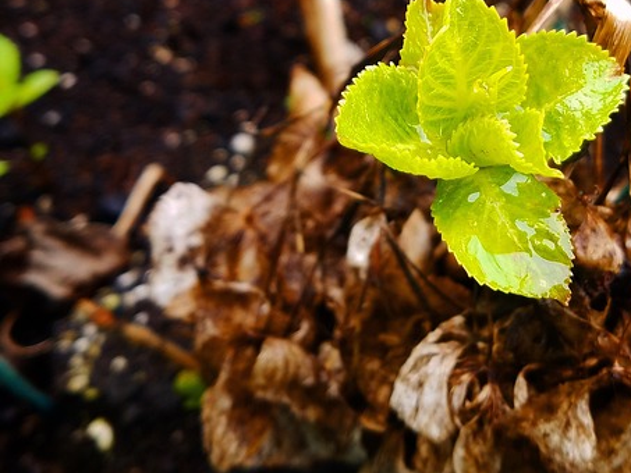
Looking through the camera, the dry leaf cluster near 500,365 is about 17.7 cm away.
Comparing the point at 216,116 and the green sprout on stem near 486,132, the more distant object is the point at 216,116.
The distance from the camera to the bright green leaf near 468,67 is 15.0 cm.
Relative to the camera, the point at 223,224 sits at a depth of 21.9 cm.
